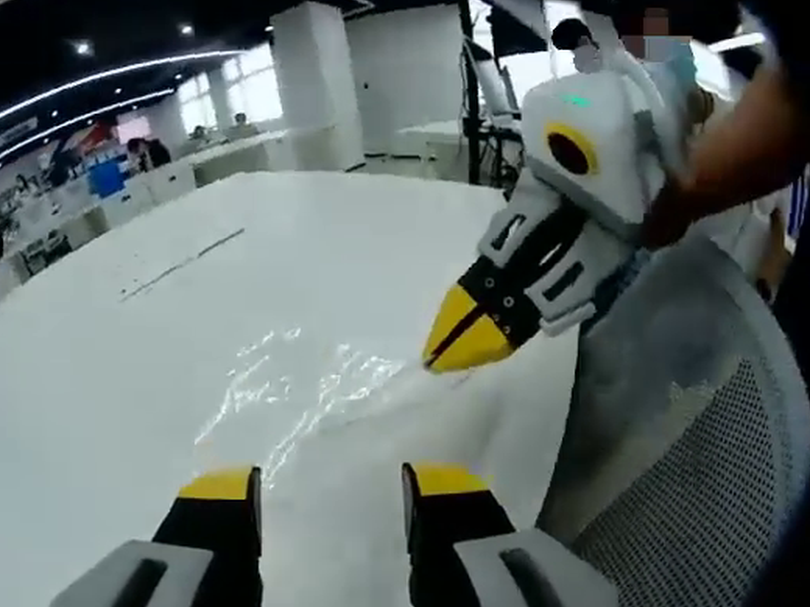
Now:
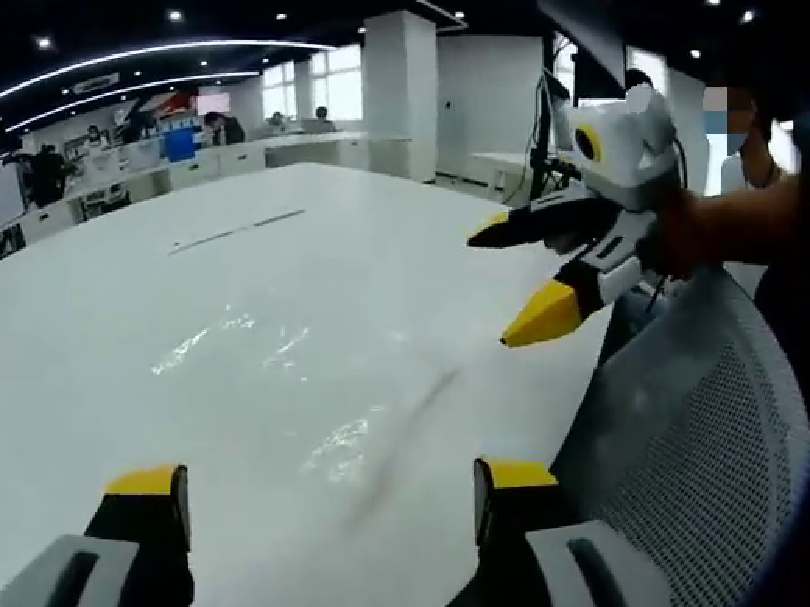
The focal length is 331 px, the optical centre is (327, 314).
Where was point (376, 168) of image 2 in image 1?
[305, 165]
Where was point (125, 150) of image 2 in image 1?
[55, 194]
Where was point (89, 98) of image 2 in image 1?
[12, 148]
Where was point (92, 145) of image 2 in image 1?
[23, 195]
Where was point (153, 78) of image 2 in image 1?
[71, 115]
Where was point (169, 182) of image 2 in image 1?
[104, 219]
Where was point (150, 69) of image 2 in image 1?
[66, 106]
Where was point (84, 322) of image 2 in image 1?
[54, 397]
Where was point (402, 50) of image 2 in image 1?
[312, 41]
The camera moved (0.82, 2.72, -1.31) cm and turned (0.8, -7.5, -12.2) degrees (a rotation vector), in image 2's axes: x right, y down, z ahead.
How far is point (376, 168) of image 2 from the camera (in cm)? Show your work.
Match in image 1: (305, 165)
Lens distortion: too large to triangulate
Depth by eye ≈ 390.2 cm
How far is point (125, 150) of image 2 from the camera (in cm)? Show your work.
Match in image 1: (55, 194)
Lens distortion: too large to triangulate
Depth by eye ≈ 207.0 cm
